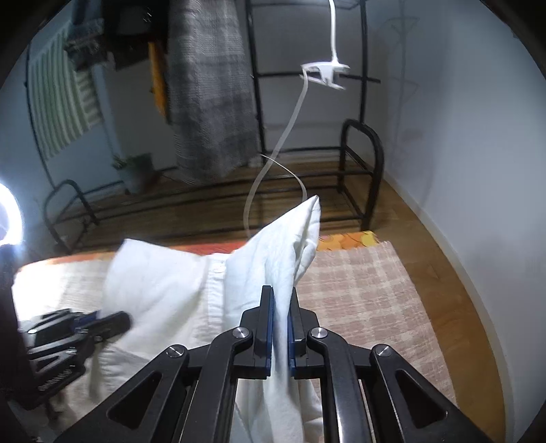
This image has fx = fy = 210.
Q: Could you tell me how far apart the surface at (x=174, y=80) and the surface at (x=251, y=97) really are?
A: Roughly 7.7 in
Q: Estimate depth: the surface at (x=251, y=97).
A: Roughly 16.4 in
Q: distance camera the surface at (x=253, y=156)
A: Roughly 20.0 in
